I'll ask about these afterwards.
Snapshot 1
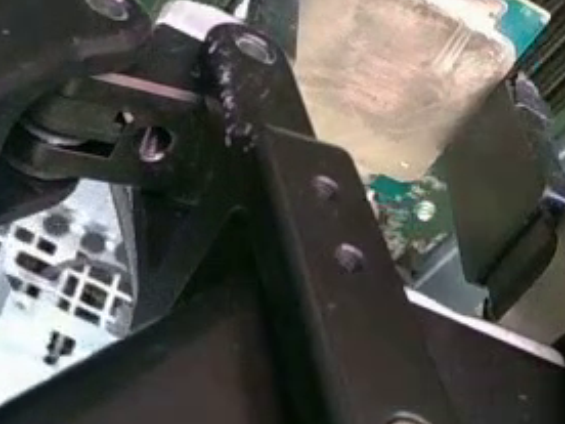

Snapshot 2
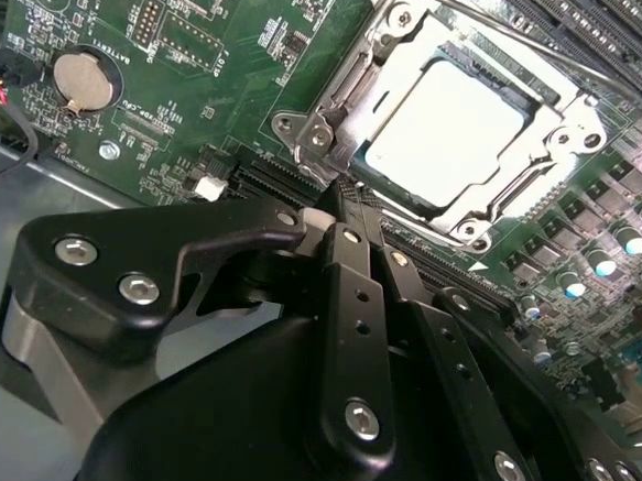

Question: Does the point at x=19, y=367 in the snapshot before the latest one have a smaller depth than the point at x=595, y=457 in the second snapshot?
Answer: nope

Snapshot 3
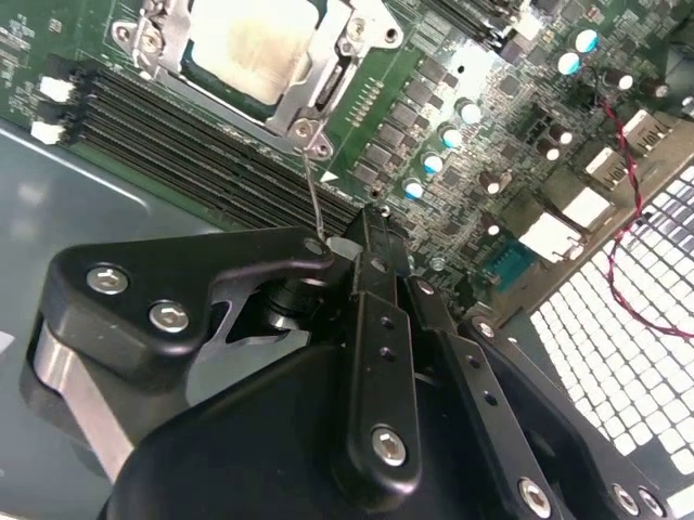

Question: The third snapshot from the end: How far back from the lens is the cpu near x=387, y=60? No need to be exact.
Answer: 14 centimetres

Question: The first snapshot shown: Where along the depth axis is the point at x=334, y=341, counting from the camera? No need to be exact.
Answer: 7 centimetres

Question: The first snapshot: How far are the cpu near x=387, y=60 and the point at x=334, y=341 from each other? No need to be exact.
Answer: 8 centimetres

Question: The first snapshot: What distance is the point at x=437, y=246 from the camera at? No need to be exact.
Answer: 33 centimetres

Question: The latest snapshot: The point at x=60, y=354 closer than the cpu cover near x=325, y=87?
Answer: yep

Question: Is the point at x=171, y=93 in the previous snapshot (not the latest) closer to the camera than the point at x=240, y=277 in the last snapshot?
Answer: nope

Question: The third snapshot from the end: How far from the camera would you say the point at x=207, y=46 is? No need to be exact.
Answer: 11 centimetres

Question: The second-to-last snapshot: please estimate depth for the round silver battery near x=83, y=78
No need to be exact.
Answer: 14 centimetres

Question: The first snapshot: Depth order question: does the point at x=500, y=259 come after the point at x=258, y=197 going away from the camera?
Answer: yep

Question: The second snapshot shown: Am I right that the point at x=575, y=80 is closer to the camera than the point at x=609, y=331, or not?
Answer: yep

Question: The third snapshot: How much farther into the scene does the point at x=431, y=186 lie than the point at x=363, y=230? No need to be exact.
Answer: 6 centimetres

